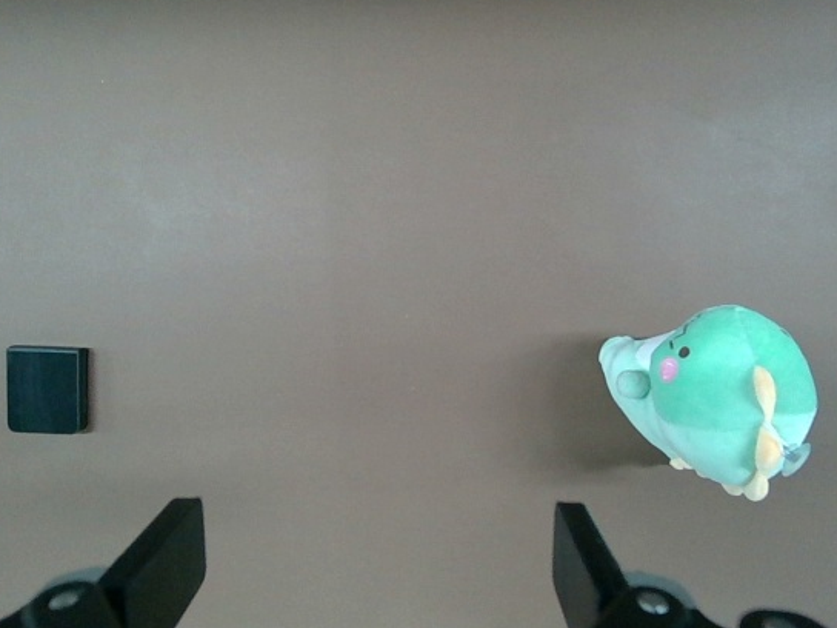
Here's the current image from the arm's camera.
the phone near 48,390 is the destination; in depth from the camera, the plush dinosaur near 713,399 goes farther
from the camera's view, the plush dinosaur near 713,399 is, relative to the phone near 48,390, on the right.
